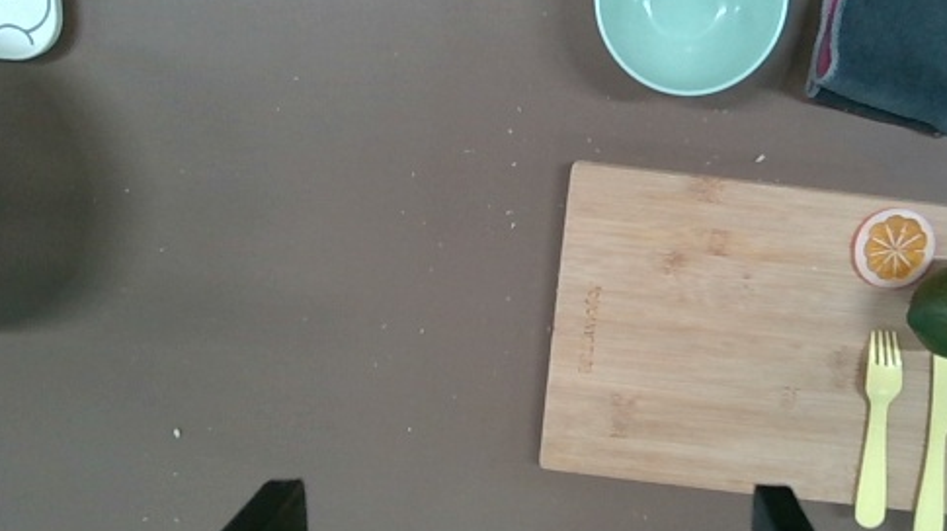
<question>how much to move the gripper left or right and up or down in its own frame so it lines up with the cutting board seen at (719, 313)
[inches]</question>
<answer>Aligning the claw with the cutting board seen at (719, 313) in the gripper frame takes 4.4 inches to the right and 1.9 inches down.</answer>
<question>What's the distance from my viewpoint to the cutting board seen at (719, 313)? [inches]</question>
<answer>From the viewpoint of this photo, the cutting board is 21.7 inches away.</answer>
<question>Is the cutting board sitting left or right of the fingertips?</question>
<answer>For alignment with the cutting board, the direction of travel is right.</answer>
